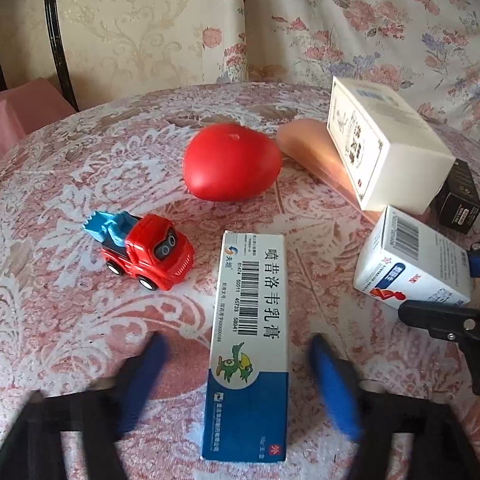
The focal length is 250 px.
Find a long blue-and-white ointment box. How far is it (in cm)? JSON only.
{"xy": [245, 402], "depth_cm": 8.5}
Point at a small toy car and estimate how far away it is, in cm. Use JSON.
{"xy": [146, 249], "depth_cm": 11.4}
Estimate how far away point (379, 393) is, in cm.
7.1
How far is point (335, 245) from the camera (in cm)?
15.4
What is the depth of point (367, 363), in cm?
11.2
